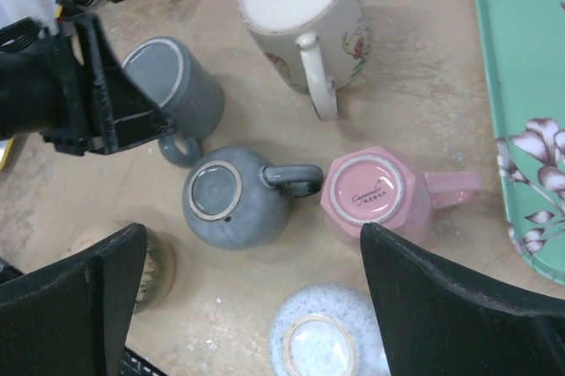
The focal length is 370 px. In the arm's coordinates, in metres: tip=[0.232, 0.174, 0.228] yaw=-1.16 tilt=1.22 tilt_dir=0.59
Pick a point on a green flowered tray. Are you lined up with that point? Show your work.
Green flowered tray: at (544, 31)
Where the gripper would land if lowered straight down: (357, 267)
Offset right in the picture ≈ 0.174 m
Offset up in the picture ≈ 0.191 m
Picture right, in the arm's axes = (cos(yaw), sin(yaw)) = (cos(-1.16), sin(-1.16)) = (0.399, -0.917)
Picture up, in the arm's axes = (-sin(yaw), cos(yaw)) = (0.917, 0.399)
Move = offset right × picture right + offset up × picture up = 0.174 × (0.399, -0.917) + 0.191 × (0.917, 0.399) = (0.245, -0.083) m
Target = tip + move = (0.232, 0.174) + (0.245, -0.083) = (0.477, 0.091) m
Distance to move = √(0.245² + (-0.083)²) = 0.259 m
Lined up (within 0.02 m)? 0.259 ≥ 0.02, so no
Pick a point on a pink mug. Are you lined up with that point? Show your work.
Pink mug: at (379, 190)
Where the gripper would land if lowered straight down: (357, 267)
Offset right in the picture ≈ 0.038 m
Offset up in the picture ≈ 0.040 m
Picture right, in the arm's axes = (cos(yaw), sin(yaw)) = (cos(-1.16), sin(-1.16)) = (0.399, -0.917)
Picture up, in the arm's axes = (-sin(yaw), cos(yaw)) = (0.917, 0.399)
Move = offset right × picture right + offset up × picture up = 0.038 × (0.399, -0.917) + 0.040 × (0.917, 0.399) = (0.052, -0.019) m
Target = tip + move = (0.232, 0.174) + (0.052, -0.019) = (0.284, 0.155) m
Distance to move = √(0.052² + (-0.019)²) = 0.055 m
Lined up (within 0.02 m)? 0.055 ≥ 0.02, so no
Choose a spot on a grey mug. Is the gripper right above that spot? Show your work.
Grey mug: at (163, 68)
Where the gripper would land if lowered straight down: (357, 267)
Offset right in the picture ≈ -0.164 m
Offset up in the picture ≈ 0.200 m
Picture right, in the arm's axes = (cos(yaw), sin(yaw)) = (cos(-1.16), sin(-1.16)) = (0.399, -0.917)
Picture up, in the arm's axes = (-sin(yaw), cos(yaw)) = (0.917, 0.399)
Move = offset right × picture right + offset up × picture up = -0.164 × (0.399, -0.917) + 0.200 × (0.917, 0.399) = (0.118, 0.230) m
Target = tip + move = (0.232, 0.174) + (0.118, 0.230) = (0.350, 0.404) m
Distance to move = √(0.118² + 0.230²) = 0.259 m
Lined up (within 0.02 m)? 0.259 ≥ 0.02, so no
